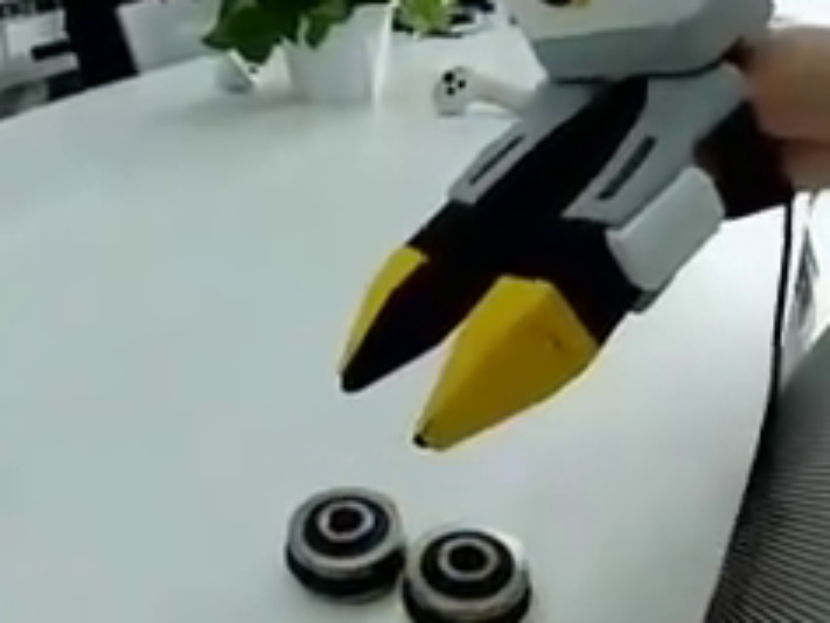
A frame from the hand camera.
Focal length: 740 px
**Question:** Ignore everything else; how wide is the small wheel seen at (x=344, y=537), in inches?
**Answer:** 1.7

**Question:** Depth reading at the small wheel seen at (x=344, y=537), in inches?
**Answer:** 9.9

